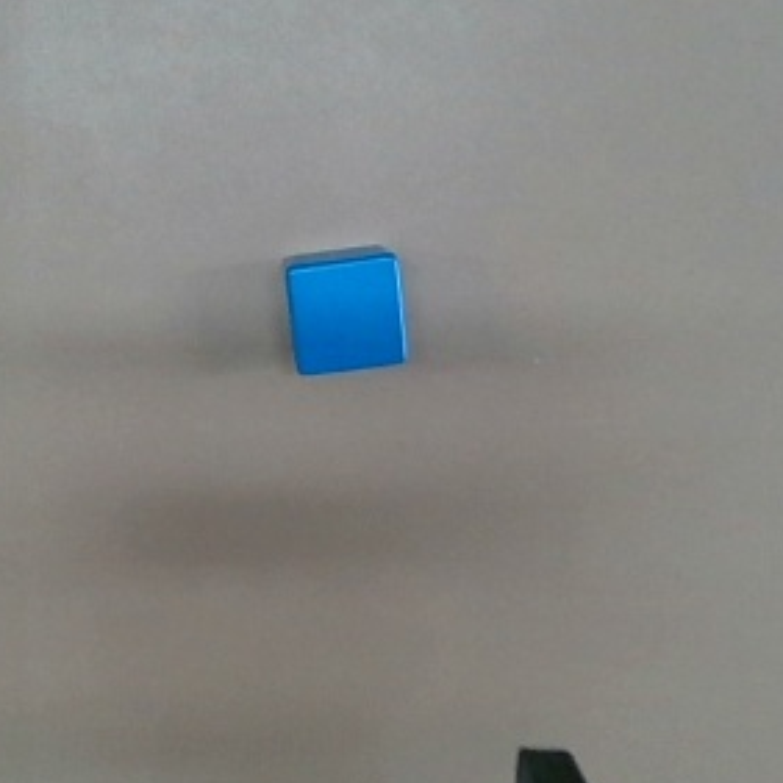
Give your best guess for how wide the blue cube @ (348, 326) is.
roughly 50 millimetres

